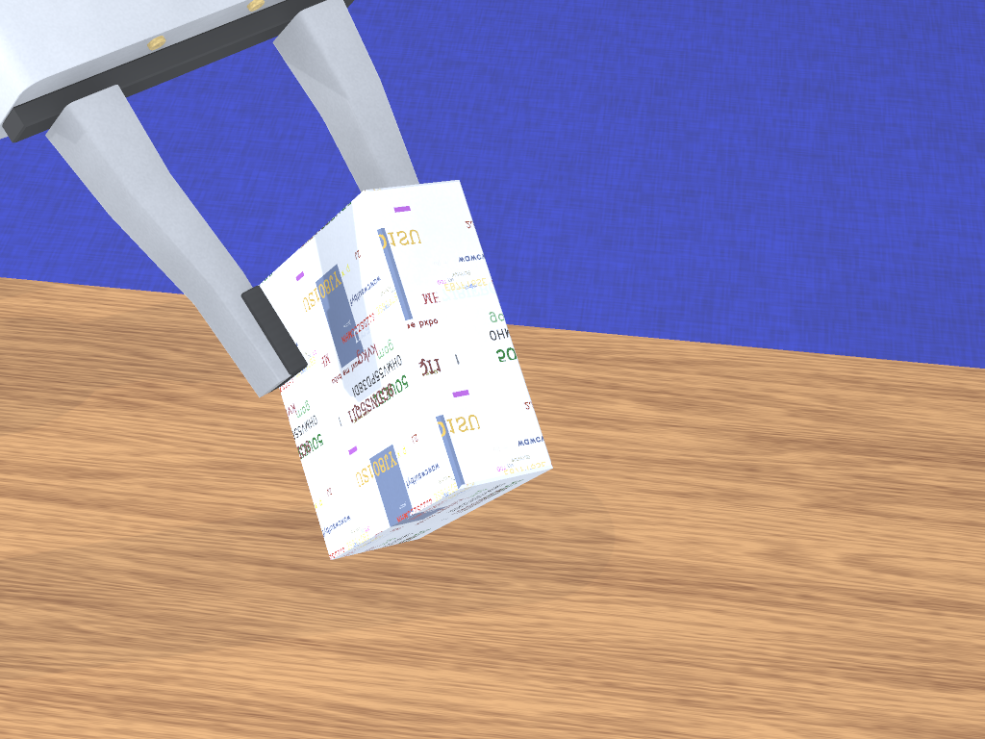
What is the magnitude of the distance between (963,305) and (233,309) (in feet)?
5.91

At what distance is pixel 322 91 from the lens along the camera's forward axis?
1.682 feet

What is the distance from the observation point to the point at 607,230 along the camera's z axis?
2.25 meters

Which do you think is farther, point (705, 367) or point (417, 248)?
point (705, 367)

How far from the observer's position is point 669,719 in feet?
2.70

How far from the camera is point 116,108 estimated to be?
1.525 feet

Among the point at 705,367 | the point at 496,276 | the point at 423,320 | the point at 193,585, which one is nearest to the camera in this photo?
the point at 423,320

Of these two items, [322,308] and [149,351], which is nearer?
[322,308]

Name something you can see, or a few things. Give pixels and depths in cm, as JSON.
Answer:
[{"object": "box", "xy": [402, 369], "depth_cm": 46.0}]

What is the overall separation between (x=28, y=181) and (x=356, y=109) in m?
1.90

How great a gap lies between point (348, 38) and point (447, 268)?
0.09 m

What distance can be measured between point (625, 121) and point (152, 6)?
198.1cm

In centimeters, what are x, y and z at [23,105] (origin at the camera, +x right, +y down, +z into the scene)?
(-11.8, -6.7, 45.7)

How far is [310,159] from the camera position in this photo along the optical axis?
2353 mm

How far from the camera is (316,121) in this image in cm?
241.3

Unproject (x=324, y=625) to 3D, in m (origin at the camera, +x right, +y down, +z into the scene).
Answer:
(-0.080, 0.122, 0.860)

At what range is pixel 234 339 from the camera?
0.47 m

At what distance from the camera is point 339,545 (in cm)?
50.1
